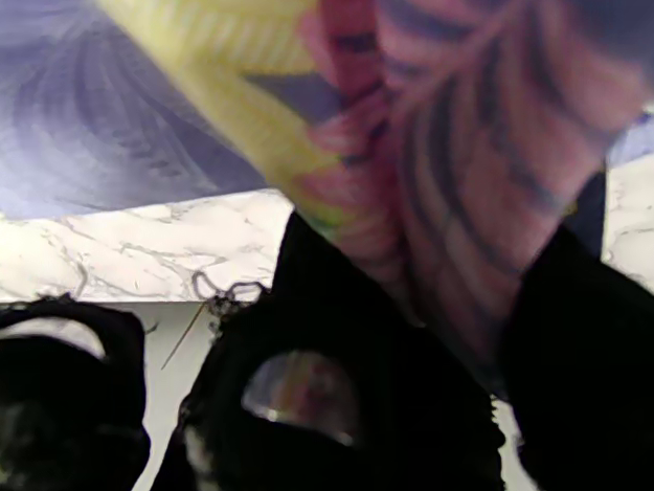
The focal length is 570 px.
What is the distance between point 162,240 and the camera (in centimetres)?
41.9

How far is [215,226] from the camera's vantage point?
0.398m

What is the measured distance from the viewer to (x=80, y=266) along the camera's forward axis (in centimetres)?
46.1

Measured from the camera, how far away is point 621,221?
1.307 feet

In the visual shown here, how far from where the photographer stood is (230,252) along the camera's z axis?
43.8 cm

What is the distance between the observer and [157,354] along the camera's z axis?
559 millimetres

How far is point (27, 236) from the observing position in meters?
0.410

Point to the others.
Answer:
[46, 405]

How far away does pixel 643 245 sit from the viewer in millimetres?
434
